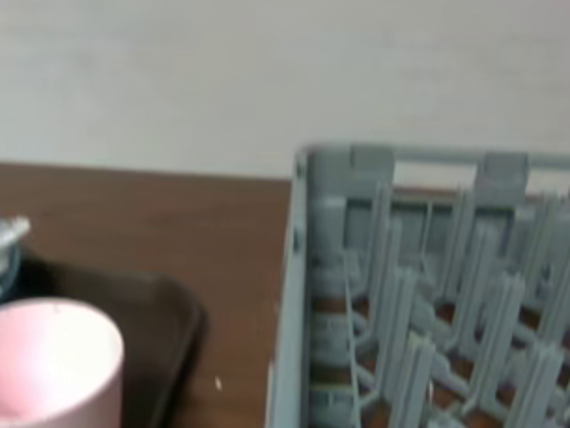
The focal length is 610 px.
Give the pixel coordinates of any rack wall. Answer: 294,361
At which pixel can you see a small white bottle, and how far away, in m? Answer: not in the image
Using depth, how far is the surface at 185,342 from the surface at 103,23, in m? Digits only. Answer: 0.339
